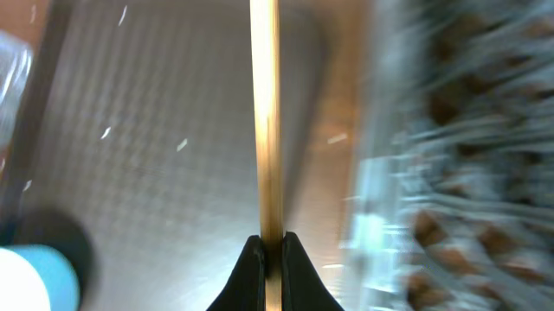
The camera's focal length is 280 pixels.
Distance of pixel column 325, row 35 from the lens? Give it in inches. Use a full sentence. Pixel column 325, row 35 has a depth from the camera of 11in.
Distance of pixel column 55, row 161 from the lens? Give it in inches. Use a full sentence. Pixel column 55, row 161 has a depth from the camera of 12in.
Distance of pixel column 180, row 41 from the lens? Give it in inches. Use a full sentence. Pixel column 180, row 41 has a depth from the camera of 11in.
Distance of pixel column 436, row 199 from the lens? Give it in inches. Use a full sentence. Pixel column 436, row 199 has a depth from the camera of 10in.
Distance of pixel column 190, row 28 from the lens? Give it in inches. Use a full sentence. Pixel column 190, row 28 has a depth from the camera of 11in.
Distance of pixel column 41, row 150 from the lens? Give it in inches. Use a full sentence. Pixel column 41, row 150 has a depth from the camera of 12in.
